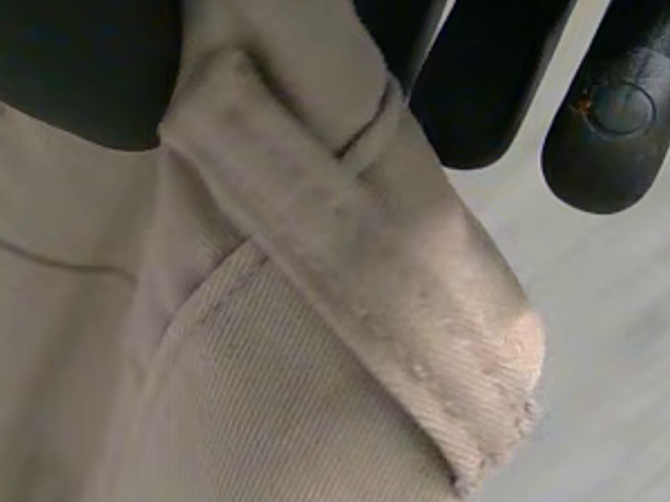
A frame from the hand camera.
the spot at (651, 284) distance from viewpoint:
51 centimetres.
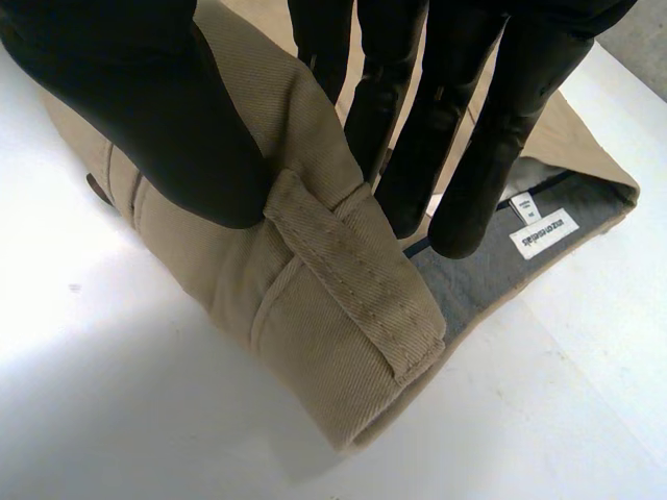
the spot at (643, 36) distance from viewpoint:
56 centimetres.
